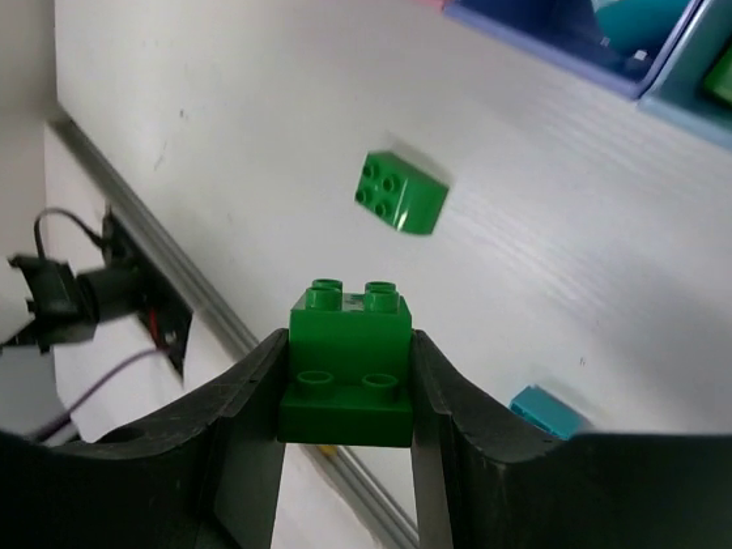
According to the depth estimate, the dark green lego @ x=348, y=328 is 131 mm from the camera.
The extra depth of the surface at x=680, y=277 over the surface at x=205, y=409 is 127 mm.
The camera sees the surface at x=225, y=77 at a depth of 399 mm.
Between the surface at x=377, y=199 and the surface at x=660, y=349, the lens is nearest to the surface at x=660, y=349.
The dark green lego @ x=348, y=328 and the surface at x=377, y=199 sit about 173 mm from each other.
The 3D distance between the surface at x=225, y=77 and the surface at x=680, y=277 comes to 342 mm.
